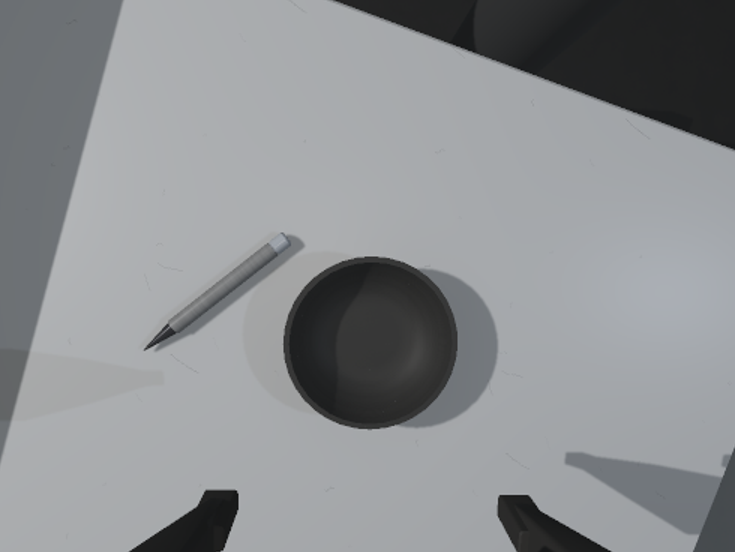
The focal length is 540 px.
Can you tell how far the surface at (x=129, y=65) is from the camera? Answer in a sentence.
That's 0.290 m.
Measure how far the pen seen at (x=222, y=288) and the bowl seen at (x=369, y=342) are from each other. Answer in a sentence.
It's about 0.085 m.
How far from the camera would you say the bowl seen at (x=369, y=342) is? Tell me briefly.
0.301 m from the camera.
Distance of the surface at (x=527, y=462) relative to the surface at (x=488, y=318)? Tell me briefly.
Somewhere around 0.090 m.
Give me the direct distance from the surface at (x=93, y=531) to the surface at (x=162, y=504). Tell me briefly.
approx 0.042 m
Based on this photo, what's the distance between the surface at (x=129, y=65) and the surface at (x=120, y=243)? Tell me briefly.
0.092 m
